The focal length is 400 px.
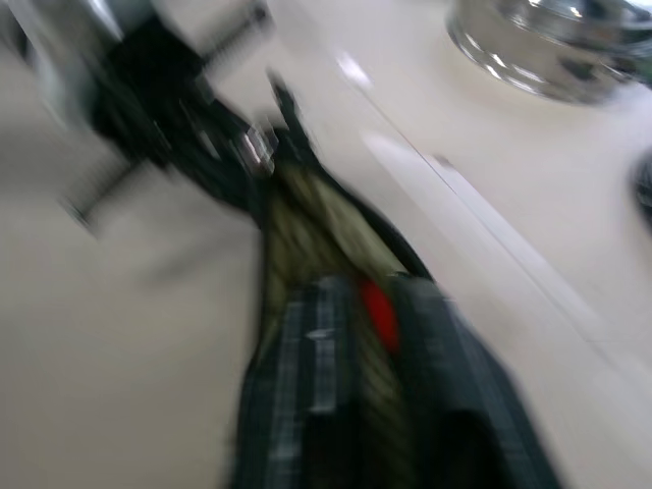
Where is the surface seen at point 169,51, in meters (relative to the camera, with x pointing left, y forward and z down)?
(0.058, 0.152, -0.074)

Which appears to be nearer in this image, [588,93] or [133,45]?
[133,45]

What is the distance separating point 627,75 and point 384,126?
261mm

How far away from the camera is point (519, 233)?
0.279 m

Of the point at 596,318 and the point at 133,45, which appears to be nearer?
the point at 133,45

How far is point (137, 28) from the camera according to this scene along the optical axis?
0.144 m

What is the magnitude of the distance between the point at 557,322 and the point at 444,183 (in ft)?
0.397

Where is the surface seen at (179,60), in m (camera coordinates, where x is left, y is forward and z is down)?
(0.055, 0.155, -0.072)

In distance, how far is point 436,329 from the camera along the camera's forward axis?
0.070 m

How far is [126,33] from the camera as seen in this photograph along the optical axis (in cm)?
14.3

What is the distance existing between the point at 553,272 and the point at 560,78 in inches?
9.25

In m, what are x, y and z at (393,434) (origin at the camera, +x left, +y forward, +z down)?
(-0.012, 0.068, 0.032)

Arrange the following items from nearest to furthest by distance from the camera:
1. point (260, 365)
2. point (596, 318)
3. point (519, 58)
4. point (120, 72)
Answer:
point (260, 365) < point (120, 72) < point (596, 318) < point (519, 58)

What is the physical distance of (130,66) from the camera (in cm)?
14.6

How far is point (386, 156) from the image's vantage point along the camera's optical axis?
0.304m

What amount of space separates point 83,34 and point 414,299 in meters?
0.160

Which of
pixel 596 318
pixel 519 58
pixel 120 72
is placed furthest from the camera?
pixel 519 58

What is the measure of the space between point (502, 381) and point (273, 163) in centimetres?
9.5

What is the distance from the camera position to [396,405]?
68mm

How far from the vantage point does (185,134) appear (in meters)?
0.154

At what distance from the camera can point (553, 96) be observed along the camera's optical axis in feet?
1.330

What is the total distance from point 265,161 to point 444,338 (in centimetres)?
8.8

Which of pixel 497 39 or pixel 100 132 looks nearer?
pixel 100 132
